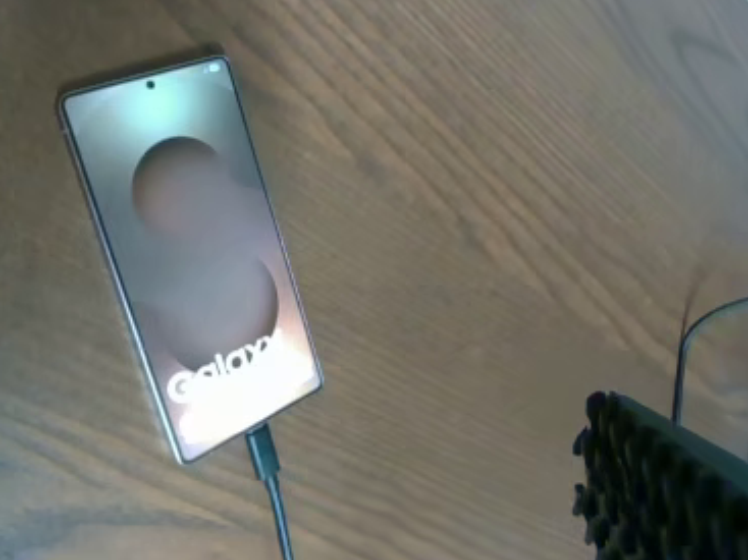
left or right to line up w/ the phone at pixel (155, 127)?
left
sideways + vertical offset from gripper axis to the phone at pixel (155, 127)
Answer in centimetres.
5 cm left and 2 cm down
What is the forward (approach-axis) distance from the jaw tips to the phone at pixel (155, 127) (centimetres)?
about 19 cm
